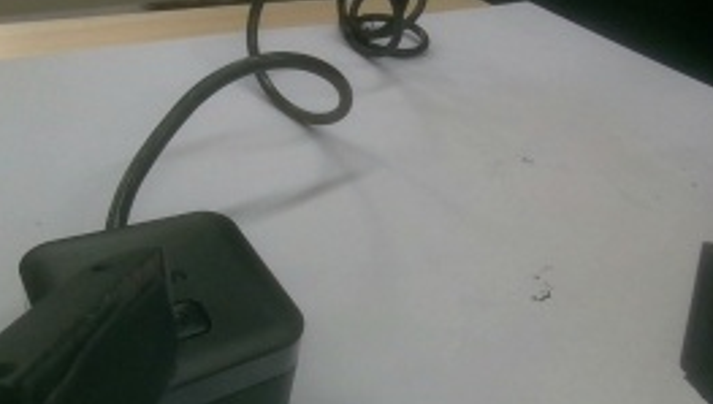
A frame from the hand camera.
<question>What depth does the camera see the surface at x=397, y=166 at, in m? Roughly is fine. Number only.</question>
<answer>0.34</answer>
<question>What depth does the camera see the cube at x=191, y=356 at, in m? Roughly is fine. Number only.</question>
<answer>0.14</answer>
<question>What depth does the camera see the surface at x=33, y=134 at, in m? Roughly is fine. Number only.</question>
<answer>0.30</answer>
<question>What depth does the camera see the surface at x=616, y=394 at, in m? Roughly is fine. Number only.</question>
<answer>0.23</answer>
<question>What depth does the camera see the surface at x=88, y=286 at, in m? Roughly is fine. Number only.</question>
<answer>0.08</answer>
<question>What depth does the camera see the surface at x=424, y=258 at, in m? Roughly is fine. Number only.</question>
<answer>0.28</answer>
